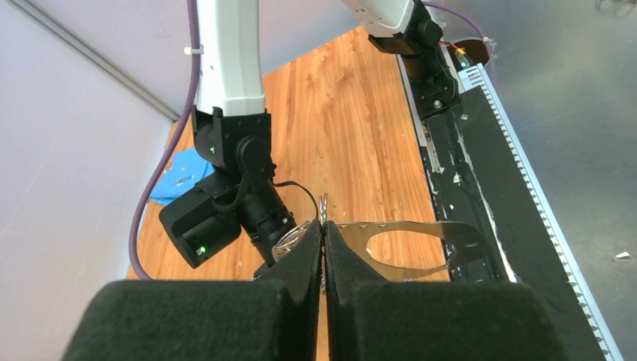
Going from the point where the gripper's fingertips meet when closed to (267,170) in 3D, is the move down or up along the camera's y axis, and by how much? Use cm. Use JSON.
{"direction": "up", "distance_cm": 3.2}

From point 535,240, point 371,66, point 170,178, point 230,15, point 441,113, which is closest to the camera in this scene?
point 230,15

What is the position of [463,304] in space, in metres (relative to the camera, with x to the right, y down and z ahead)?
(0.014, 0.012, 0.033)

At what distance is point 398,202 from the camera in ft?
1.613

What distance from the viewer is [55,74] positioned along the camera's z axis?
77.3cm

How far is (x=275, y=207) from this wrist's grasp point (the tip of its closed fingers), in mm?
223

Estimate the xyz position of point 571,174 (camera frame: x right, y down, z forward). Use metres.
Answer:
(0.301, -0.012, 0.391)

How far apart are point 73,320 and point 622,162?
0.956m

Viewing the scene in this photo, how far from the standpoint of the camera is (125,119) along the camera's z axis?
905mm

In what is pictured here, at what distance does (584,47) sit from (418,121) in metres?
0.250

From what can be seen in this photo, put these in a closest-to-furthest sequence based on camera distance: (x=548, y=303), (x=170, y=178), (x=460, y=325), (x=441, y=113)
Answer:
(x=460, y=325), (x=548, y=303), (x=441, y=113), (x=170, y=178)

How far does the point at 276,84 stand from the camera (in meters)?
0.825

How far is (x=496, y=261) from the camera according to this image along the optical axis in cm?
38.7

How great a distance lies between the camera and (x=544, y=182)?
402 millimetres

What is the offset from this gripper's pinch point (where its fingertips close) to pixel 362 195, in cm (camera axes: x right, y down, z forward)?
(6.3, 0.1, 38.1)

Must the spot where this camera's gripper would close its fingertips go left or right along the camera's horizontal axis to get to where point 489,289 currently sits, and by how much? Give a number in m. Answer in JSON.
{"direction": "right", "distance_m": 0.018}

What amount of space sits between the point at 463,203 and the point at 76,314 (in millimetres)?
777

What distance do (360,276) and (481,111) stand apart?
48.6 centimetres

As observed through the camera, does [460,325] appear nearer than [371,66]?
Yes

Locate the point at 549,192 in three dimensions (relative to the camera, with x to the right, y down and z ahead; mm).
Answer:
(276, 10, 393)

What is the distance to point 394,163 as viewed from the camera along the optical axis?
52.9cm

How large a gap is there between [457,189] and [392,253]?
0.422 feet

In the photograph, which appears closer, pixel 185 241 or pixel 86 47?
pixel 185 241

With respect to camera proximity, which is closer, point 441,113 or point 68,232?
point 441,113

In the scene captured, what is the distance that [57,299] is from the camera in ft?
2.117

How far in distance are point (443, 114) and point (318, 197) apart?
25.0 cm

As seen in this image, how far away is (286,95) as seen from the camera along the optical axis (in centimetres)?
77.9
